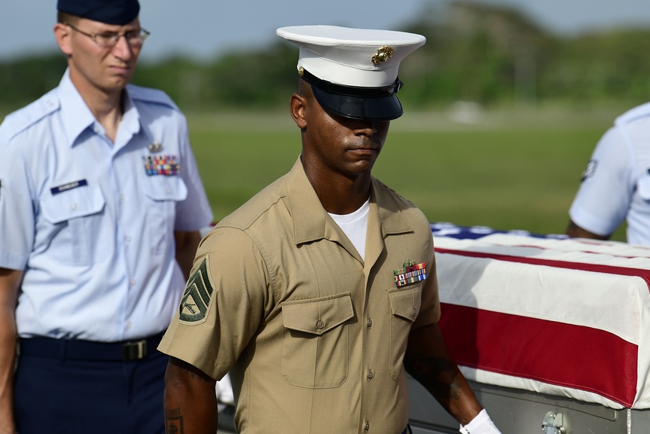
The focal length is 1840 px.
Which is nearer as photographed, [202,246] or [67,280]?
[202,246]

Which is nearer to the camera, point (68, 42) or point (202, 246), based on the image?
point (202, 246)

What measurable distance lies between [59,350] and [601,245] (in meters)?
1.81

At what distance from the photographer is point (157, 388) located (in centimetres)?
602

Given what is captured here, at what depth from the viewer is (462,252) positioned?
5.54m

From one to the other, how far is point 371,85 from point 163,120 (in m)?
2.52

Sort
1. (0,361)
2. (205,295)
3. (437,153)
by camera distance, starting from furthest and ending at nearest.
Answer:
(437,153), (0,361), (205,295)

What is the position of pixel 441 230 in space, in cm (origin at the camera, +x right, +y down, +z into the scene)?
(41, 5, 650)

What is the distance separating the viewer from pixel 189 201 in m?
6.67

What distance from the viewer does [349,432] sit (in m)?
4.02

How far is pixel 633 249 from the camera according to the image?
587 centimetres

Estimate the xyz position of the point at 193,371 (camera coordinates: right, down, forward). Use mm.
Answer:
(-283, 332, 3967)

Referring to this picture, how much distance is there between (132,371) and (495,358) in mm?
1370

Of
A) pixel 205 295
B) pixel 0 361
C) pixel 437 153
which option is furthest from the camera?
pixel 437 153

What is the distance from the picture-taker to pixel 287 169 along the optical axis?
62.1m

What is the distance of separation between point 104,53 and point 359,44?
2126 mm

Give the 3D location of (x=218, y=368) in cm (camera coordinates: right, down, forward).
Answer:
(-23, 32, 394)

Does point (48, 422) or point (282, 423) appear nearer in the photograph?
point (282, 423)

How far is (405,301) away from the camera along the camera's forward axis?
4252 millimetres

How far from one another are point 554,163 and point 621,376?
60.0 m

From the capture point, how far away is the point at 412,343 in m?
4.73

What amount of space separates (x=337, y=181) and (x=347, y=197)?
75mm

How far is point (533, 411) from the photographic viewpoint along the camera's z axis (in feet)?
15.8
